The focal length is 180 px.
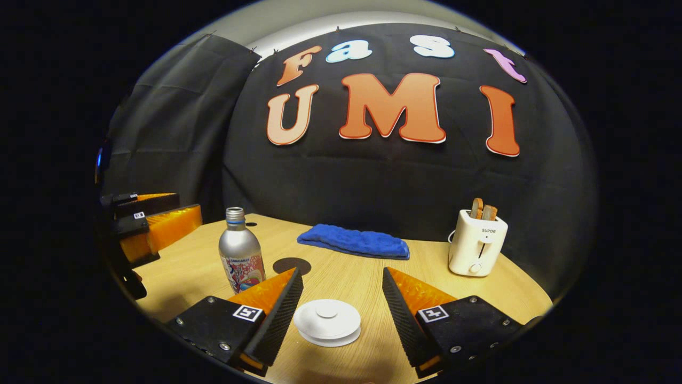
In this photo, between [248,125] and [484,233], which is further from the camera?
[248,125]

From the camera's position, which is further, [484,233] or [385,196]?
[385,196]

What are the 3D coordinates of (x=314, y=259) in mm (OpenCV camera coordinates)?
(-74, 214, 435)

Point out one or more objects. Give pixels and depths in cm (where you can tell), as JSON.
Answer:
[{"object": "white lid", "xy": [327, 322], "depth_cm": 15.7}, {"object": "dark round coaster", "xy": [291, 264]}, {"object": "table", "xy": [351, 277], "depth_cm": 35.5}, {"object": "blue towel", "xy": [354, 241], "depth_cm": 51.9}, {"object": "white toaster", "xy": [476, 243], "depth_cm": 27.9}]

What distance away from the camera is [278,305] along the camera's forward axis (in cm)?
8.0

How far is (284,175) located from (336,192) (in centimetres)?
26.4

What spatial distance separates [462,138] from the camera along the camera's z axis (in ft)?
1.377

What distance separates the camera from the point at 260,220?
73.3 cm

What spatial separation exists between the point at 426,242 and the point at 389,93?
64.1 centimetres

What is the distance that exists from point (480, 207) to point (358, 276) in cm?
37.7

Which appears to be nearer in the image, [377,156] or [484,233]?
[484,233]

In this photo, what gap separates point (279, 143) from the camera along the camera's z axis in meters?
0.735

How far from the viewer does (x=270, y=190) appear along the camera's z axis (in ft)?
2.537

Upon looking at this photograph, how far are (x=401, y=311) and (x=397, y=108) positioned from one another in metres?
0.615

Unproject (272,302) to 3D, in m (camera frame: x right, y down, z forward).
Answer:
(-0.046, 0.082, 0.083)

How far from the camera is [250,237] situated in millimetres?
200

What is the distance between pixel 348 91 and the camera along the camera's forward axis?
574mm

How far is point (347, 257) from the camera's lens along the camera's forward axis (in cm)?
46.5
